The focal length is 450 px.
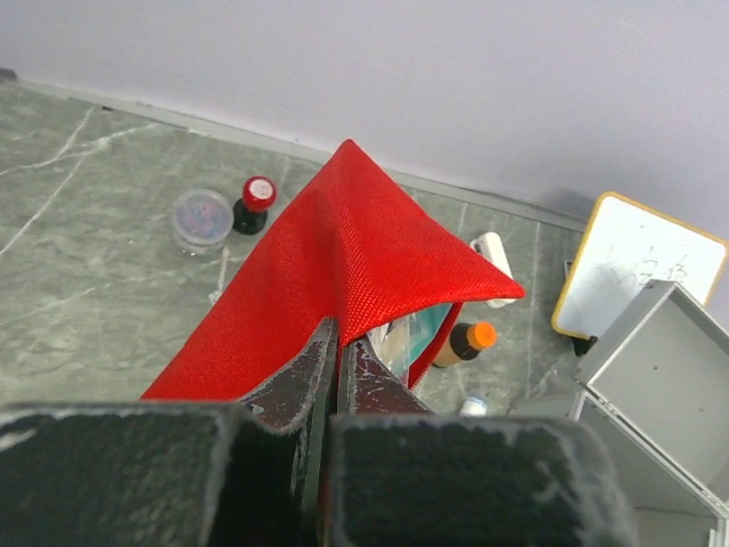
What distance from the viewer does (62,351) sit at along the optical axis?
0.41 metres

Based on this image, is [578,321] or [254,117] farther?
[578,321]

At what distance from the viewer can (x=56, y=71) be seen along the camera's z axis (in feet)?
1.59

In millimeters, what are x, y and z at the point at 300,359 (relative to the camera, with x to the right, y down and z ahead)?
(-16, 20, 110)

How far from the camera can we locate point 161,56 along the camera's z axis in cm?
47.3

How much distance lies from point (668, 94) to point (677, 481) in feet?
1.52

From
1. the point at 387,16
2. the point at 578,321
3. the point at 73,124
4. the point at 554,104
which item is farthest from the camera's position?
the point at 578,321

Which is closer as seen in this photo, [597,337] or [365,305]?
[365,305]

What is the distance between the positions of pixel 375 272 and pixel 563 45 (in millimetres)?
440

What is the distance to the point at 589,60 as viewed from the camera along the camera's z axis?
0.48 m

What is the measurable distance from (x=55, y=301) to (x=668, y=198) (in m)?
0.88

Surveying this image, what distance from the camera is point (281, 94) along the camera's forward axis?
20.69 inches

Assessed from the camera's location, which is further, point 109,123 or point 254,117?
point 254,117

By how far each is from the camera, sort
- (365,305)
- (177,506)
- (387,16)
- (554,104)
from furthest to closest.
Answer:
1. (554,104)
2. (387,16)
3. (365,305)
4. (177,506)

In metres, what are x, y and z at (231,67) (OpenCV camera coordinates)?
(-0.145, -0.230, 0.488)

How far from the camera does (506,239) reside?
2.307 ft

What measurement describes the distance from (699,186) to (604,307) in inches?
10.22

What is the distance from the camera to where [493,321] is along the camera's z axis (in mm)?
636

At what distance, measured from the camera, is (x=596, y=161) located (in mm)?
648

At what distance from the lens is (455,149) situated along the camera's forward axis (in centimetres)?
62.4

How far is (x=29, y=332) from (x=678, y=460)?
2.406 feet

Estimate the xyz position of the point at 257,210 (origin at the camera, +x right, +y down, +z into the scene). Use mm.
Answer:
(-113, -71, 480)

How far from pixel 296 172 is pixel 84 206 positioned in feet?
0.81
